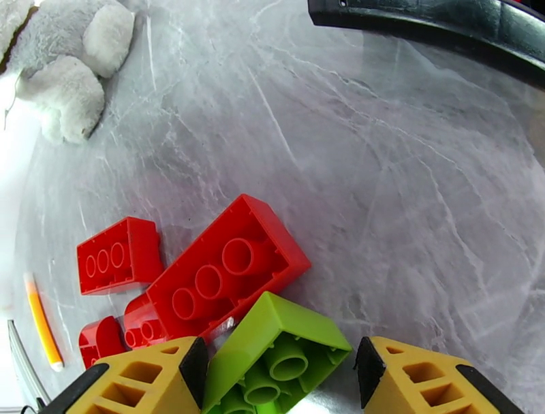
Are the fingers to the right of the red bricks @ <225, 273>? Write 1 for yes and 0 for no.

1

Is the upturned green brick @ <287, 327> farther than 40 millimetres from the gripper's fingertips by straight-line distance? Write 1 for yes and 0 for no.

0

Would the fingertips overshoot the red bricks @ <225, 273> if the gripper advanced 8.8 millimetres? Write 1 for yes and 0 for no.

0

